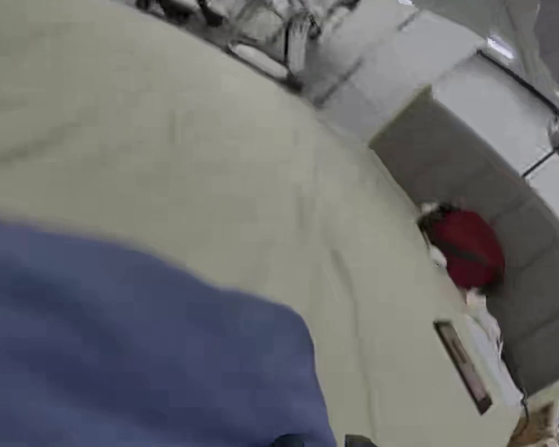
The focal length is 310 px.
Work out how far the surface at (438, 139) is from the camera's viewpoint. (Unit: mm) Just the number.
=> 1023
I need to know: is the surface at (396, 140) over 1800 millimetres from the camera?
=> nope
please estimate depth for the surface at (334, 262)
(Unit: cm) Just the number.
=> 35.2
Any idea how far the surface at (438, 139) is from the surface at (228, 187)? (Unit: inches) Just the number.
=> 38.4
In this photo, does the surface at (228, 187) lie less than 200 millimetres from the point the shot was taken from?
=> nope
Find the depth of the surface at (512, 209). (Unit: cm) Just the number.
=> 75.7
